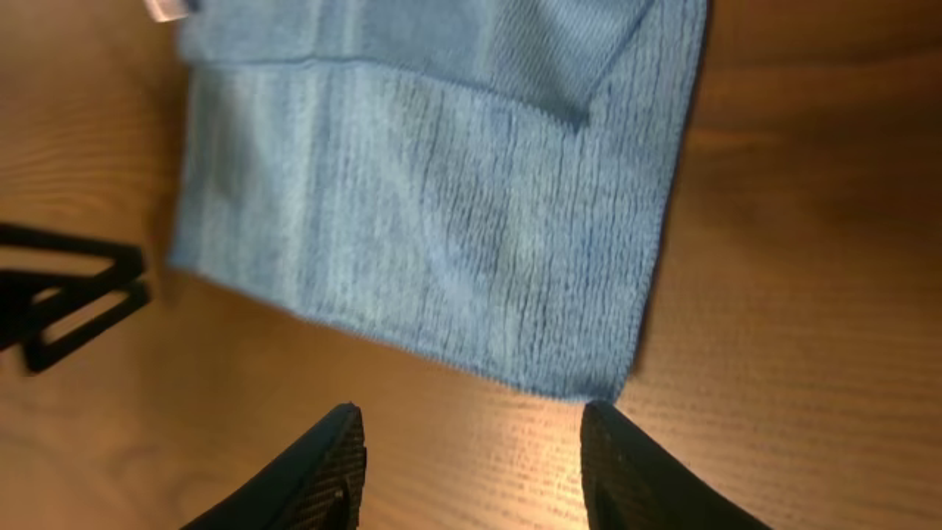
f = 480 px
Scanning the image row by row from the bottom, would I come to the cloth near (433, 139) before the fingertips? No.
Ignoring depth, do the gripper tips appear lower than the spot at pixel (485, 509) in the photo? No.
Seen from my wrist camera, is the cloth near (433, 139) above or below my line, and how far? 0.033 meters up.
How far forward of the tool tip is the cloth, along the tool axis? 0.144 meters.
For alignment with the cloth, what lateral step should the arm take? 0.016 meters to the left.
